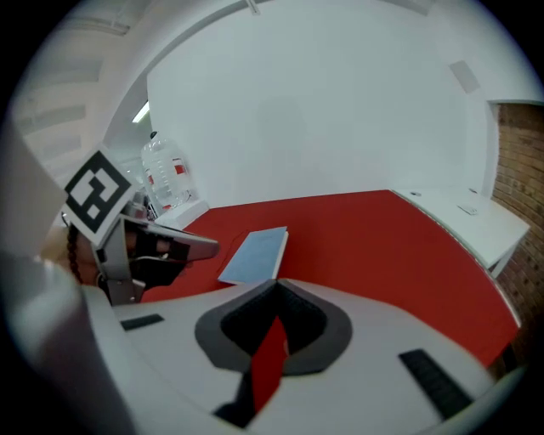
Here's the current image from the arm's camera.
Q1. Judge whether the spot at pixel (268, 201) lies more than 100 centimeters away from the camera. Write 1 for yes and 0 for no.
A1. 0

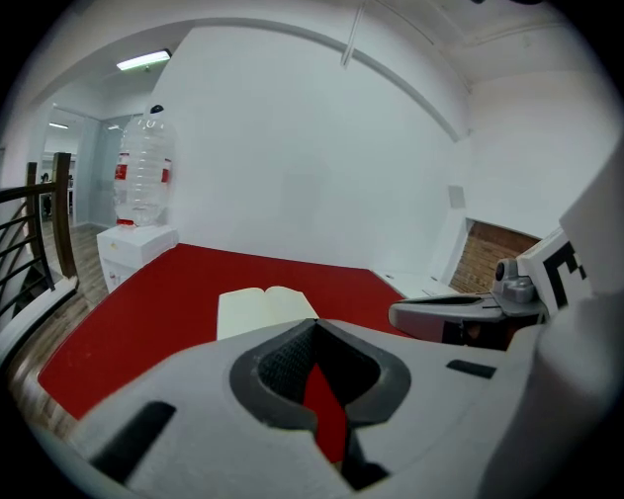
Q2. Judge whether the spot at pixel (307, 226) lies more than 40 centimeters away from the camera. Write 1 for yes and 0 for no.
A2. 1

